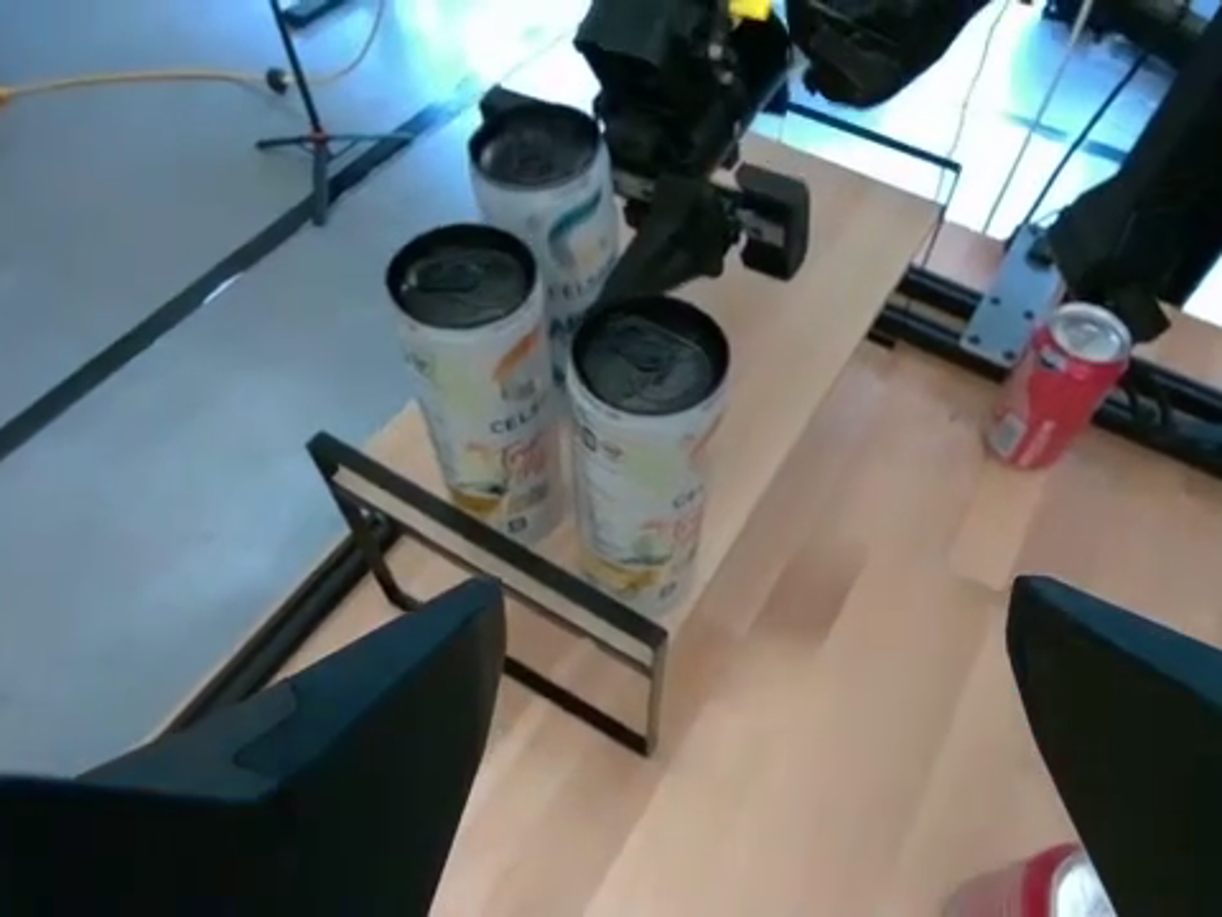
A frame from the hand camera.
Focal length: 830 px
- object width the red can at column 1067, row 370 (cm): 6.0
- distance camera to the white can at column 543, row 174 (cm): 33.0
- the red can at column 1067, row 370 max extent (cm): 12.8
